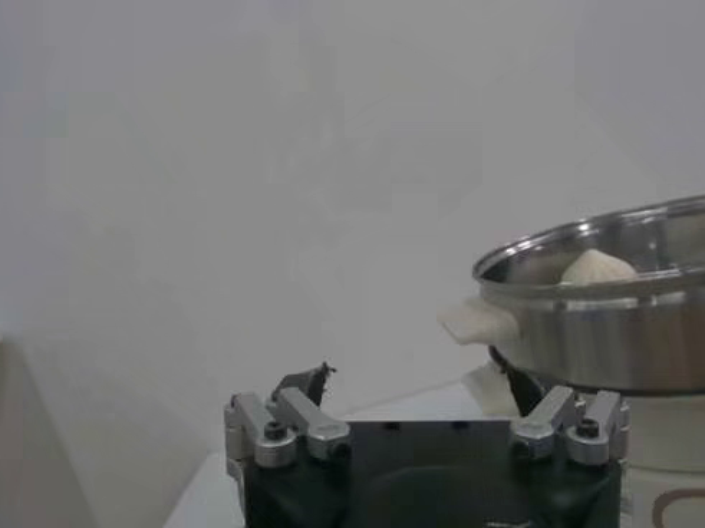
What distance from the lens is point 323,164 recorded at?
26.45 inches

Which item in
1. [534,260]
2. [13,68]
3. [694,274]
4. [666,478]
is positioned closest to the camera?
[694,274]

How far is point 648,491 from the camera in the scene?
0.264m

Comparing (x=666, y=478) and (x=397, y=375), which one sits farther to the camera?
(x=397, y=375)

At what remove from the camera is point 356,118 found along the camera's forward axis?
2.178 feet

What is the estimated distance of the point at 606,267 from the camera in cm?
42.0

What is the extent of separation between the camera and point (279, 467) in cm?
14.5

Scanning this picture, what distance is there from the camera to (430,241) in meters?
0.690

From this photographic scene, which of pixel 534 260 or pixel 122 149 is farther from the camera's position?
pixel 122 149

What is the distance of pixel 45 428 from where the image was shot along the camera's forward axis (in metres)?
0.719

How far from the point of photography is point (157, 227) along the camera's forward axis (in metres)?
0.679

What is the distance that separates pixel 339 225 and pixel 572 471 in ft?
1.866

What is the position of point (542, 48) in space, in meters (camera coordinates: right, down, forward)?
(0.272, -0.310, 0.654)

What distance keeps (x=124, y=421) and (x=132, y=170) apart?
1.194 ft

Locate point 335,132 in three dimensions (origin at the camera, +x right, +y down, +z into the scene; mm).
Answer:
(-23, -183, 666)

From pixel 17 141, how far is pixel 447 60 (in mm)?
588

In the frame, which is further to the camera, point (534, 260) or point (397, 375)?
point (397, 375)

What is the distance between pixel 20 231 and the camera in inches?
26.64

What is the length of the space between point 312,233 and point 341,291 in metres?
0.095

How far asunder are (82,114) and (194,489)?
0.516 meters

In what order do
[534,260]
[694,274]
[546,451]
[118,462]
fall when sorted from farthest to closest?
[118,462] > [534,260] > [694,274] > [546,451]

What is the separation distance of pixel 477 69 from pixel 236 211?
396 millimetres

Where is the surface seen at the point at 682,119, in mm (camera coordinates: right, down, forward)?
(500, -219, 669)
